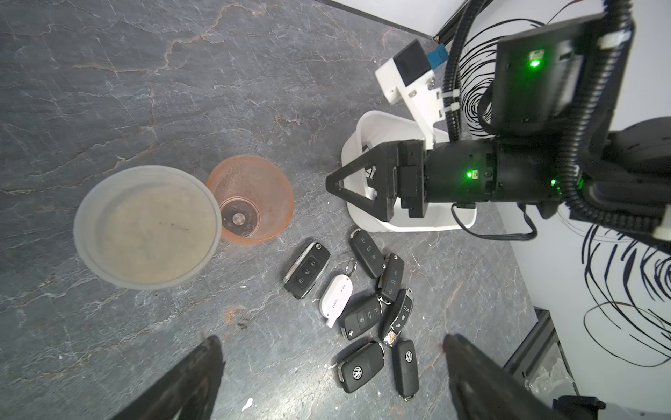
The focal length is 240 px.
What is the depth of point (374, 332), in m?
0.323
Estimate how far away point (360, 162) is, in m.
0.225
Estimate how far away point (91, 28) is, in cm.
23.9
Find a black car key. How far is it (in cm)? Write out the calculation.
Location: (360, 366)
Opposite edges: (340, 380), (383, 351)
Apparent span = √((383 − 340)² + (380 − 351)²) = 52 px
True span ≈ 6.6 cm
Depth = focal length × true span / apparent span = 240 × 6.6 / 52 = 30.5 cm
